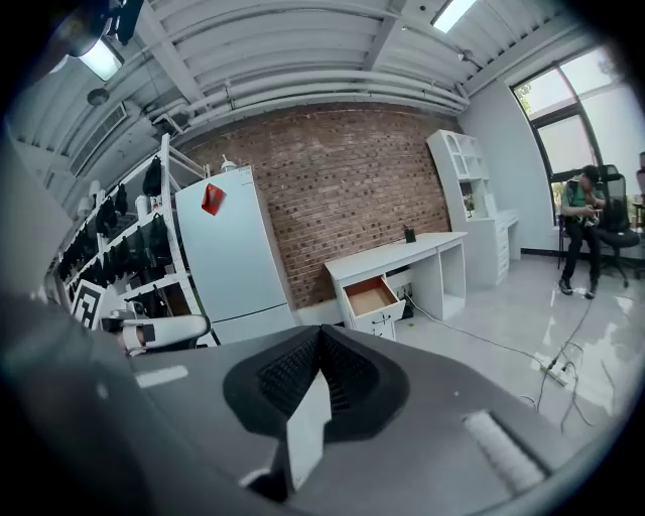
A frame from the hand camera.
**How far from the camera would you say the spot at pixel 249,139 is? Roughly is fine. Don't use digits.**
one hundred thirty-one centimetres

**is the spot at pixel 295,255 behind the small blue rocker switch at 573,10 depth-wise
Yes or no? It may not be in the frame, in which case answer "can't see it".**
can't see it

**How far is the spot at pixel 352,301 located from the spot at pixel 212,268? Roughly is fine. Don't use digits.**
ninety-three centimetres

